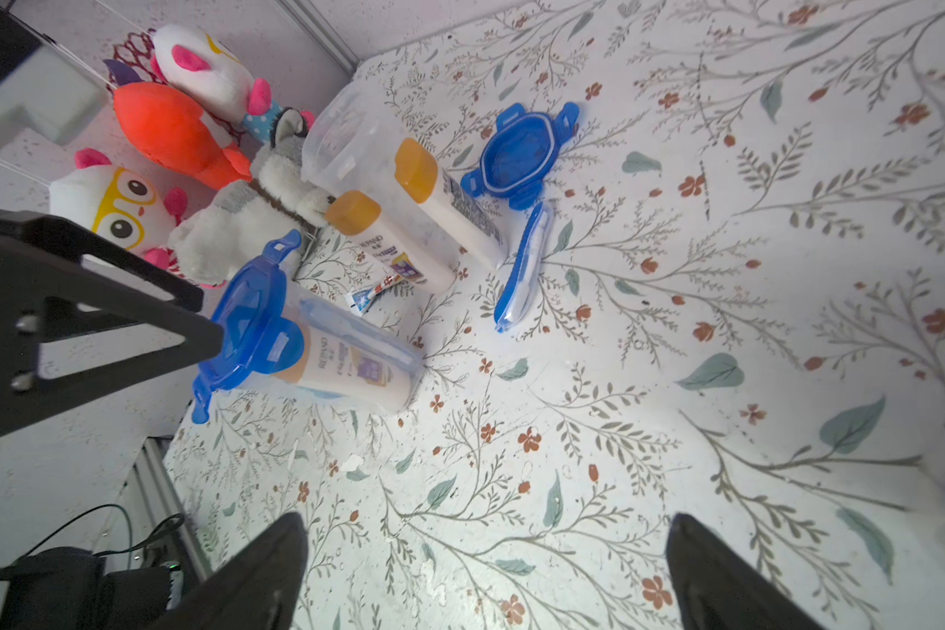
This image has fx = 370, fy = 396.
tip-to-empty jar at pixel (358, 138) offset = Left: 9.2 cm, then up: 8.1 cm, then forward: 22.1 cm
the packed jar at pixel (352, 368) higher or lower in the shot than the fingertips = Higher
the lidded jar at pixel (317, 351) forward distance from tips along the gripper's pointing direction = 15.6 cm
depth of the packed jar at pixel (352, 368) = 27.8 cm
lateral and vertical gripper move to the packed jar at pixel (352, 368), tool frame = Left: 10.3 cm, then down: 6.3 cm
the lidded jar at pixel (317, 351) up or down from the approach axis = Down
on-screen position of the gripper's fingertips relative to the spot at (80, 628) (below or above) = Above
